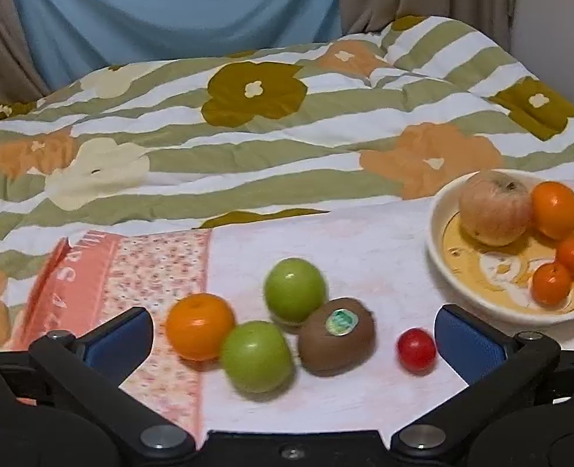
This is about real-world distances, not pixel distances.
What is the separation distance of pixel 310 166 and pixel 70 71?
115.6cm

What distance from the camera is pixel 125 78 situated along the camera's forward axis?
45.80 inches

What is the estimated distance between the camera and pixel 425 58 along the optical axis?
43.24 inches

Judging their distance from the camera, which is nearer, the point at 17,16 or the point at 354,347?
the point at 354,347

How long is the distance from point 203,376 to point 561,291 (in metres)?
0.304

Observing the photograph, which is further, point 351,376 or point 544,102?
point 544,102

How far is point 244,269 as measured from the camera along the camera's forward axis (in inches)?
16.54

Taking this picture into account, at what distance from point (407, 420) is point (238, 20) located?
1445mm

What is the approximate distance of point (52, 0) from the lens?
1.235 meters

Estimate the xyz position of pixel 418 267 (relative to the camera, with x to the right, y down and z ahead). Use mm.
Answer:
(121, 32, 394)

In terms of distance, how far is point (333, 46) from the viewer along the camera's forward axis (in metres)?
1.206

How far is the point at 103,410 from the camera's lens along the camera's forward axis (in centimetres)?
7.1

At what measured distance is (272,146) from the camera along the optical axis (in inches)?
34.48

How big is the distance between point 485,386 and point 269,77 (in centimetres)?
101.5

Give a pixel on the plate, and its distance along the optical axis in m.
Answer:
(443,267), 0.347 m

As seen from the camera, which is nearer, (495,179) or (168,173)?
(495,179)

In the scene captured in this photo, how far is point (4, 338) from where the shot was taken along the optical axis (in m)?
0.601

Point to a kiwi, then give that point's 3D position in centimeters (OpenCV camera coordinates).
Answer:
[338,336], at (3.7, 7.5, 31.3)

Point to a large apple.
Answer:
[495, 208]

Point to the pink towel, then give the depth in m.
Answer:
(348, 249), 0.421 m

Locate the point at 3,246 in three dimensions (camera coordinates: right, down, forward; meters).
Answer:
(-0.593, 0.034, 0.783)
